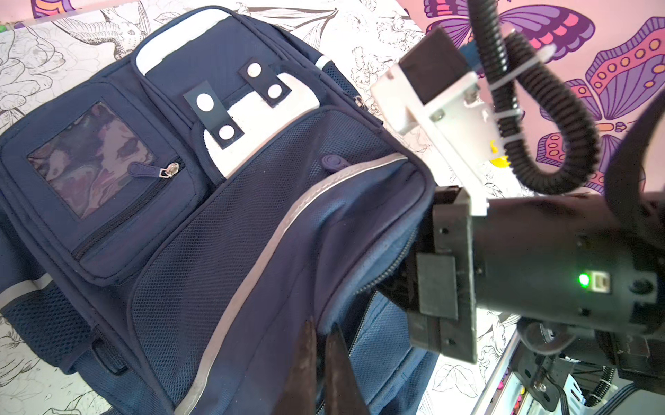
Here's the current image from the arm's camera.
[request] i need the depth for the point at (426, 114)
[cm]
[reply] I'd estimate 10.6 centimeters.
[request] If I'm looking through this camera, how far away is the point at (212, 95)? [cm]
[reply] Its depth is about 22.1 centimeters.
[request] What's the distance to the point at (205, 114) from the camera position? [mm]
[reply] It's about 219 millimeters away.
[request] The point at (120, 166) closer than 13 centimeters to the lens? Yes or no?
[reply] no
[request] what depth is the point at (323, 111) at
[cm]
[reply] Roughly 20.7 centimeters from the viewpoint.
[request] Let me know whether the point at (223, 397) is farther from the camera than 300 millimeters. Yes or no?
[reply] no
